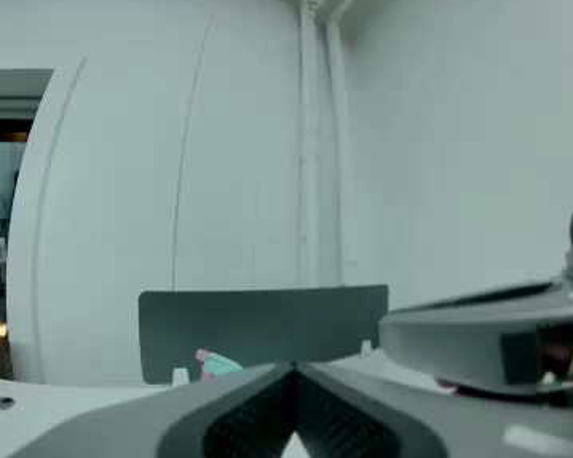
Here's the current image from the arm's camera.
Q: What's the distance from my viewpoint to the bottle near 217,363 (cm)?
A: Approx. 27.9 cm
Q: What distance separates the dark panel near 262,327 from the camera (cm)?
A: Approx. 59.8 cm
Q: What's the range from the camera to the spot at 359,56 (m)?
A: Approx. 1.322 m
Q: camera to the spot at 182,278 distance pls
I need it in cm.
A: Approx. 75.6 cm
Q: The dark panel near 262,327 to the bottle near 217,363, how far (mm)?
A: Approx. 331 mm
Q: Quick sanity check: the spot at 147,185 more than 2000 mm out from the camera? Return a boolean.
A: False
